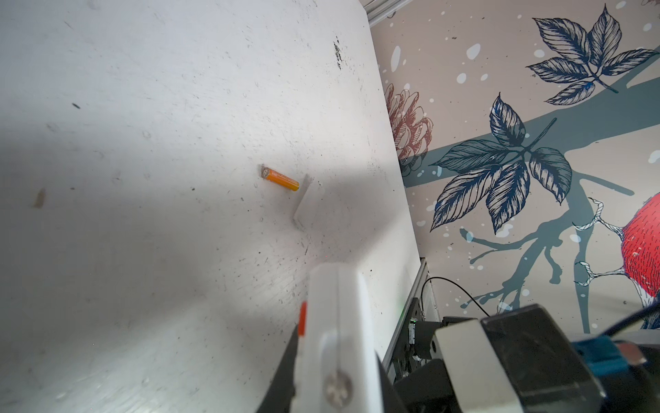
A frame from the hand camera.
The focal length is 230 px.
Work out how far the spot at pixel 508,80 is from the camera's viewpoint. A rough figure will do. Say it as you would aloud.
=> fifty-seven centimetres
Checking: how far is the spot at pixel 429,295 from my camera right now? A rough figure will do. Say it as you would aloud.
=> sixty-nine centimetres
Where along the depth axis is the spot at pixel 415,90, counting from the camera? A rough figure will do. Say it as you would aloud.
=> sixty-eight centimetres
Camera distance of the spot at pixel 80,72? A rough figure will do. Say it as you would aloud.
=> twelve centimetres
